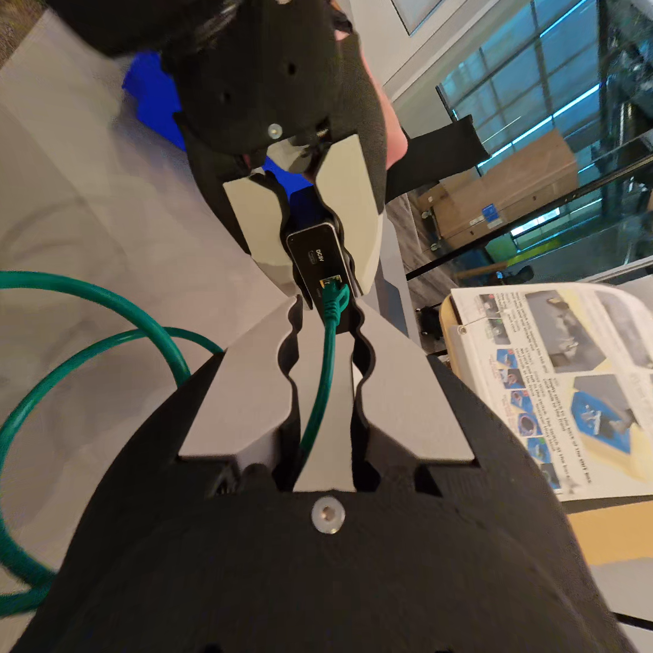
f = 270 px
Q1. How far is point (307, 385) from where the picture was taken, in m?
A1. I'd estimate 0.377 m.

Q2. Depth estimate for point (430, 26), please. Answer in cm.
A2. 380.9 cm or so.

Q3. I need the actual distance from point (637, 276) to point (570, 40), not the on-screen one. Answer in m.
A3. I get 3.474 m.

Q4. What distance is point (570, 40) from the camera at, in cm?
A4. That's 381.8 cm.

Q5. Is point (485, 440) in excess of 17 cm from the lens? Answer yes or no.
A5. no

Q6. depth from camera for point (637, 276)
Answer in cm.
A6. It's about 317.4 cm away.

